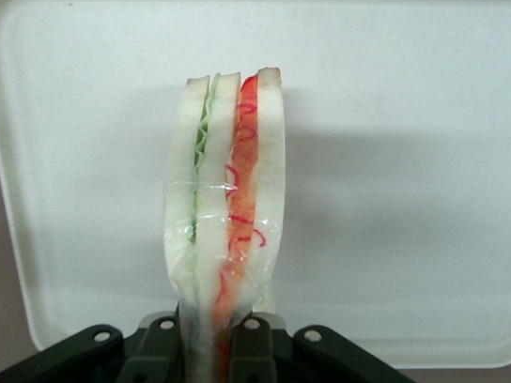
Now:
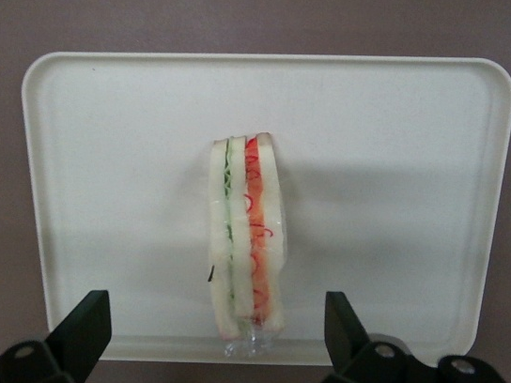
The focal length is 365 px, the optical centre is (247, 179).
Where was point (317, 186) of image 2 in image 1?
[360, 156]
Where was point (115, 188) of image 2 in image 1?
[105, 162]
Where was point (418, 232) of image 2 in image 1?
[481, 211]
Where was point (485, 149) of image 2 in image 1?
out of view
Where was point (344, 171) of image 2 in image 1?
[395, 137]
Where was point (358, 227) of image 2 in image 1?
[408, 207]
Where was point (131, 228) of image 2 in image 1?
[128, 212]
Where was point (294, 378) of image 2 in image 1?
hidden
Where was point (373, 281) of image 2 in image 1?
[422, 270]
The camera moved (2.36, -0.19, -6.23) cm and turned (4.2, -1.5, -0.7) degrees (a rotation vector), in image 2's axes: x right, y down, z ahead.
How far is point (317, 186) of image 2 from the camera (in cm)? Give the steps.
Same point in image 1: (360, 156)
Lens distortion: small
Without the rotation = (360, 156) rotated by (-4.2, 1.5, 0.7) degrees = (370, 184)
Shift in x = 370 − 317 = 53 px
Pixels from centre = 370 − 247 = 123 px
Depth = (focal length × move right − pixels from centre × move ahead) ÷ shift = (365 × 2.36 − 123 × (-6.23)) ÷ 53 = (861.4 − (-766.29)) ÷ 53 = 1627.69 ÷ 53 = 30.7 cm
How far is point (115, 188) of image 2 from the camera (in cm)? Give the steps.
Same point in image 1: (105, 162)
Lens distortion: small
Without the rotation = (105, 162) rotated by (-4.2, 1.5, 0.7) degrees = (116, 187)
Shift in x = 116 − 115 = 1 px, too small to triangulate
Depth ≈ 30.3 cm
